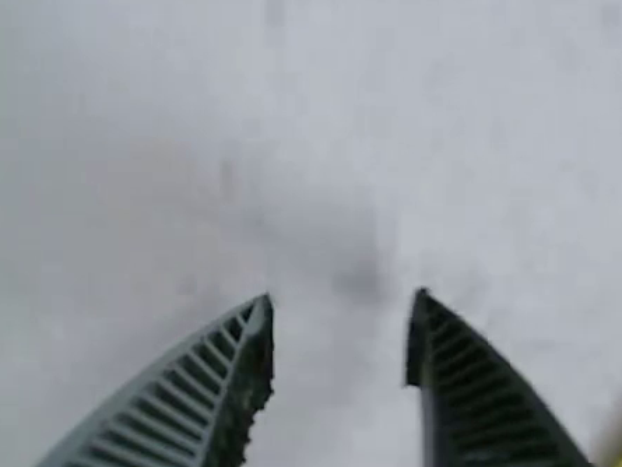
how far away is the spot at (27, 378) from the camera in this shot
In cm, please. Answer in JSON. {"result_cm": 15.0}
Does the spot at (187, 400) lie beyond 7cm of the camera? Answer in JSON. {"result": true}
Any idea how far the spot at (27, 378) is from the spot at (187, 400)? In cm, please. Answer in JSON. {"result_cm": 7.1}
I'd like the distance from the camera to the spot at (600, 74). In cm, please. Answer in JSON. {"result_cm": 12.9}
How far away does the spot at (529, 193) sit from the point where this was shot? In cm, please. Answer in JSON. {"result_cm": 13.6}
In this photo, does the spot at (526, 277) lie less than 10cm from the point the shot was taken from? Answer in JSON. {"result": false}
distance from camera to the spot at (522, 118)? In cm, please. Answer in JSON. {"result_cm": 13.1}
